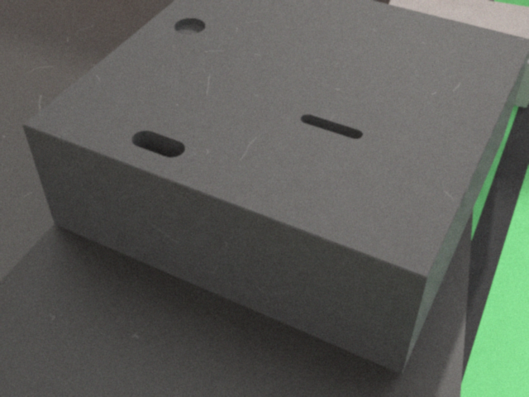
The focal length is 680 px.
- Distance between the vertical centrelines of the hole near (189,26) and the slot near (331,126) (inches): 4.2
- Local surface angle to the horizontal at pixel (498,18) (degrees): 0
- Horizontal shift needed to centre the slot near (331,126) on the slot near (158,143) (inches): 2.9
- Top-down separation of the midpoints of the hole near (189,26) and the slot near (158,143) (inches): 3.7
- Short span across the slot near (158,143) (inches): 0.4
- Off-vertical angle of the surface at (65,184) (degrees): 0
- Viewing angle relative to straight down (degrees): 45
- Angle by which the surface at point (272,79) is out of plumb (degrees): 90
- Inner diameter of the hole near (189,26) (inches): 0.6
